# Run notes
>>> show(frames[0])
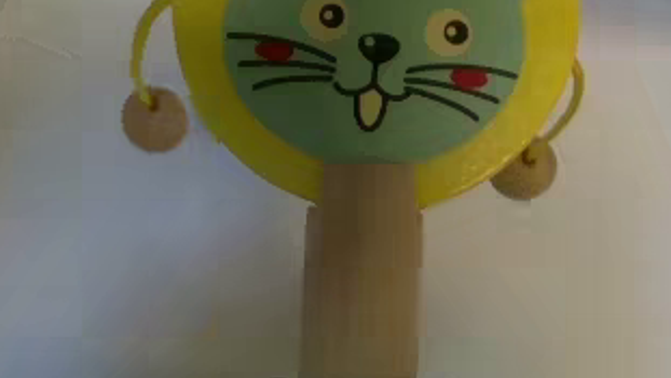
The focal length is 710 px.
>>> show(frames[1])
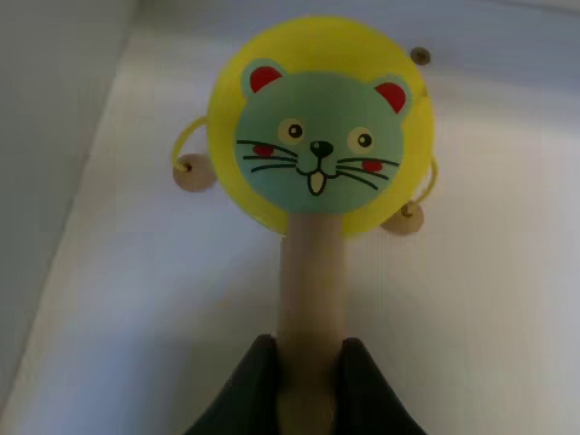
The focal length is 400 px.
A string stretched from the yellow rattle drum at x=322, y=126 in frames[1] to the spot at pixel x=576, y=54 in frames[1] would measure 13.8 centimeters.
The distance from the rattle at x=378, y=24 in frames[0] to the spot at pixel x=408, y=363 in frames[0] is 4.0 centimeters.
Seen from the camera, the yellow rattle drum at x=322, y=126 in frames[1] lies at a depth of 8.5 centimeters.
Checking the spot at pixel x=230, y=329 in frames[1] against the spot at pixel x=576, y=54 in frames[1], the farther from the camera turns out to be the spot at pixel x=576, y=54 in frames[1].
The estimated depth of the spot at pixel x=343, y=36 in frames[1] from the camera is 8.6 centimeters.
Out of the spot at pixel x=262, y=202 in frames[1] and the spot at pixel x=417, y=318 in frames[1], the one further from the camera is the spot at pixel x=417, y=318 in frames[1].
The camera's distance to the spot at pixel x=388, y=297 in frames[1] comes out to 11.9 centimeters.
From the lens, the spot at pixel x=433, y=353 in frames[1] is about 11.4 centimeters away.
